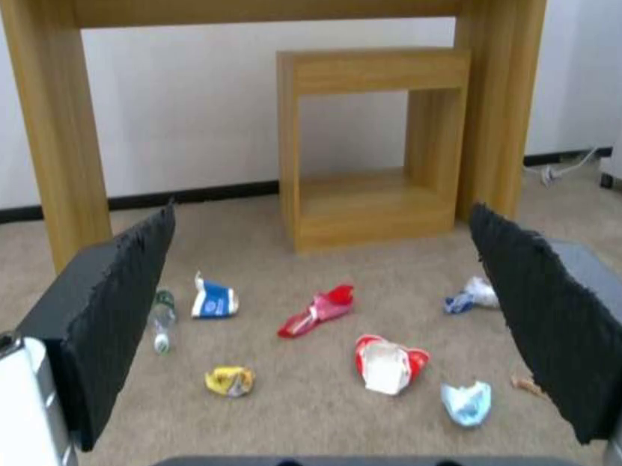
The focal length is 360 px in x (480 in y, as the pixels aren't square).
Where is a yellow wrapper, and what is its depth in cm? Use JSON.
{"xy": [232, 381], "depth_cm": 74.2}
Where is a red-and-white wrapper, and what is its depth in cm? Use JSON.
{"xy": [387, 364], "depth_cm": 73.8}
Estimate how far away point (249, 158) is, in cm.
159.6
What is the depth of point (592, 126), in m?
1.86
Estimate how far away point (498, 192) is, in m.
1.17
